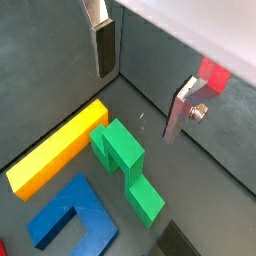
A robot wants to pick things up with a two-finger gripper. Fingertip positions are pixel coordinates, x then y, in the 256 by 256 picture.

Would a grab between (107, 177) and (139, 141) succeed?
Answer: Yes

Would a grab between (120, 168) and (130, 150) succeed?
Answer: No

